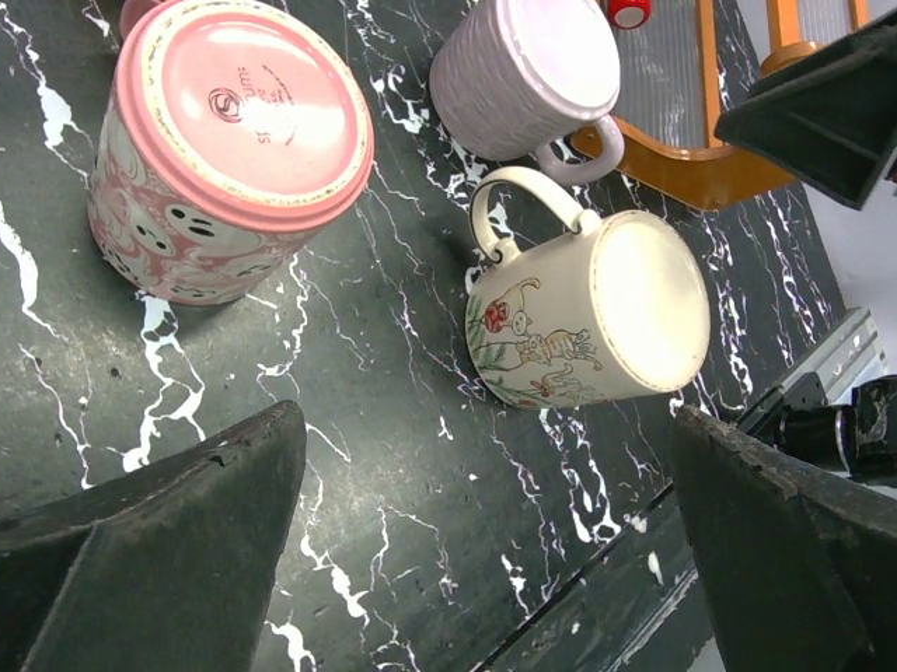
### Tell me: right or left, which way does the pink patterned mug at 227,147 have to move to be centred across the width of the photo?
right

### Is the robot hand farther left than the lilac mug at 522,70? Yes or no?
Yes.

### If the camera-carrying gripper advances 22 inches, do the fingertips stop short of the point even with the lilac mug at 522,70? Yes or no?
No.

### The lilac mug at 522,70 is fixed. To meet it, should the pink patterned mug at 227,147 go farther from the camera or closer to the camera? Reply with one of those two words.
farther

